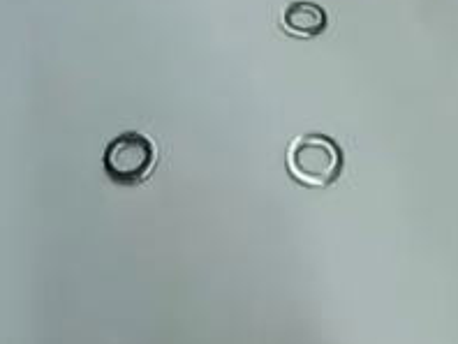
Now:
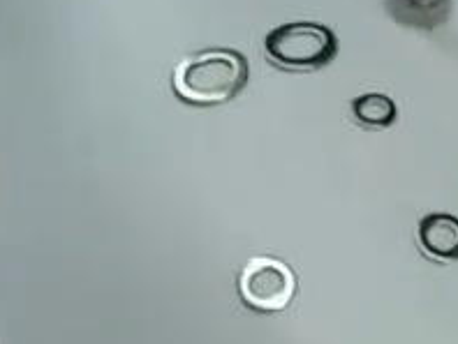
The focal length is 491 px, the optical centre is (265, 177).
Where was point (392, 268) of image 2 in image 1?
[253, 177]
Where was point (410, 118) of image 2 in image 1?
[339, 36]
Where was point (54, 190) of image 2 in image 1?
out of view
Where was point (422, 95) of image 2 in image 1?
[364, 18]
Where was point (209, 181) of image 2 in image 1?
[123, 51]
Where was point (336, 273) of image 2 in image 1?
[200, 165]
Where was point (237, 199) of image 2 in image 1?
[140, 73]
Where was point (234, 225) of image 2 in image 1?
[129, 96]
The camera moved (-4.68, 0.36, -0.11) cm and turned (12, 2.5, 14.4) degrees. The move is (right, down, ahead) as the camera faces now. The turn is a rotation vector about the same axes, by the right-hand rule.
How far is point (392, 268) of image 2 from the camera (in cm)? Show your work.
In image 1: (253, 177)
Lens distortion: small
With the camera's turn undone = (253, 177) rotated by (-12, -2.5, -14.4) degrees = (245, 286)
Shift in x = 245 − 392 = -147 px
Pixels from centre = 245 − 265 = -20 px
Depth = (focal length × move right − pixels from centre × move ahead) ÷ shift = (491 × (-4.68) − (-20) × (-0.11)) ÷ (-147) = (-2297.88 − 2.2) ÷ (-147) = -2300.08 ÷ (-147) = 15.6 cm
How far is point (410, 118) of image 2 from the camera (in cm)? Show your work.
In image 1: (339, 36)
Lens distortion: too large to triangulate
Depth by eye ≈ 18.9 cm
